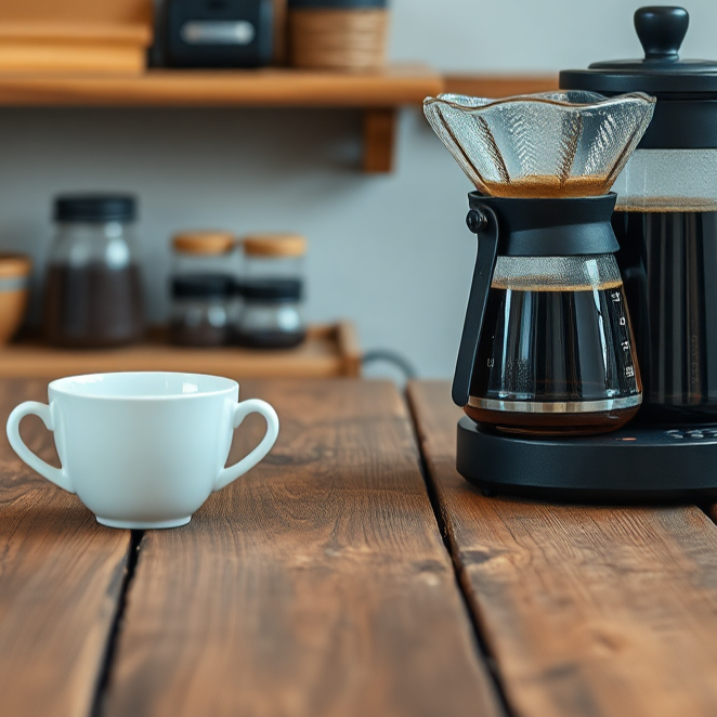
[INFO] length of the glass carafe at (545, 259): 16.8 centimeters
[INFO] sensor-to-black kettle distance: 109.0 centimeters
